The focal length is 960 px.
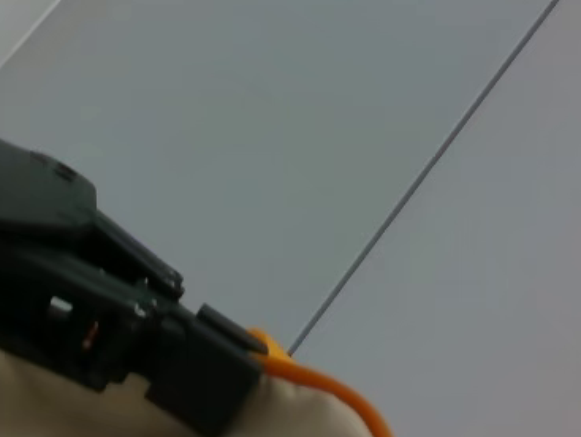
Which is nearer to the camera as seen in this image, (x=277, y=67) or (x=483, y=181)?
(x=483, y=181)

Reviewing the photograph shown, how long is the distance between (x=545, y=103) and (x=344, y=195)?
128 millimetres

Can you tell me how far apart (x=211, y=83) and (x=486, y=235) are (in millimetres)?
244

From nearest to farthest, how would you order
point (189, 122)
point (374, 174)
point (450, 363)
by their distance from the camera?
point (450, 363) → point (374, 174) → point (189, 122)

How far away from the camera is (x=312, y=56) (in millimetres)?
657

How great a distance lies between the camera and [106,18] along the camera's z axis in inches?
30.32

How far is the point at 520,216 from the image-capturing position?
0.54 metres

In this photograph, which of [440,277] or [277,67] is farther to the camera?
[277,67]

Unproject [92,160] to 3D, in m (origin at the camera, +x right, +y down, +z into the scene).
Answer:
(-0.144, -0.042, 0.691)

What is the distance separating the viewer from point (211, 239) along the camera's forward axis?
0.61m

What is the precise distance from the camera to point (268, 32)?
0.69 metres

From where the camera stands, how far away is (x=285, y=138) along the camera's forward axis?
0.63 metres

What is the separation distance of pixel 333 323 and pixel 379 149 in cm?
11.8

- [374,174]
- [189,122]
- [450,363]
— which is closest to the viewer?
[450,363]

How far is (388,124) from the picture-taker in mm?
602

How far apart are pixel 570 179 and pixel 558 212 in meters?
0.02

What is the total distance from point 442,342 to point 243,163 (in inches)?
7.53

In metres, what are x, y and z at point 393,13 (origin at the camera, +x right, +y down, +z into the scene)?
(0.069, -0.138, 0.647)

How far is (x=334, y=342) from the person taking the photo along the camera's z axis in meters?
0.54

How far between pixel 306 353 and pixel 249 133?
0.17 m

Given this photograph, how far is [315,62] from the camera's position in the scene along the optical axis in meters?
0.65

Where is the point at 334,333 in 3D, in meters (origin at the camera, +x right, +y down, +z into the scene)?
(0.025, 0.064, 0.542)
